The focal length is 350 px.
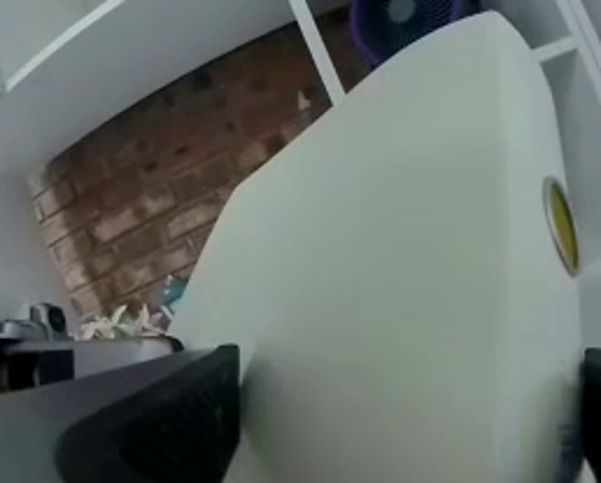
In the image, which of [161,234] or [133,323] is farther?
[161,234]

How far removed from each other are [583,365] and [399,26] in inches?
15.77

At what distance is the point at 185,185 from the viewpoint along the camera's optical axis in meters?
0.729

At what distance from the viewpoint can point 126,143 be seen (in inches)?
29.16

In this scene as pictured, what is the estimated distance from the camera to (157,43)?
47.9 centimetres

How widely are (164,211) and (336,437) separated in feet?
2.430

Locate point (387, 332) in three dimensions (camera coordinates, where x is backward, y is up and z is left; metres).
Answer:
(-0.076, -0.020, -0.019)

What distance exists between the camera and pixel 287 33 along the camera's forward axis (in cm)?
62.4

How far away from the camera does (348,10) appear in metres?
0.585

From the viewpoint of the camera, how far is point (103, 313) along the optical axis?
0.838m

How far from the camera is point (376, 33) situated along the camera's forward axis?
0.371 metres

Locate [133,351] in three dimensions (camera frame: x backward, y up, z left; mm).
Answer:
(-173, -53, 82)

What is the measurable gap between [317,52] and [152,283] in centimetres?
63.9

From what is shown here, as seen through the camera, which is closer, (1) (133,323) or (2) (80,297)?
(1) (133,323)

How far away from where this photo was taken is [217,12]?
457 mm

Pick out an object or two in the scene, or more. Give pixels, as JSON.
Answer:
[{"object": "cushion", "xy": [399, 421]}]

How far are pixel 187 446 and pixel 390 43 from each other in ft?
1.363

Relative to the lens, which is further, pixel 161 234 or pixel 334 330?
pixel 161 234
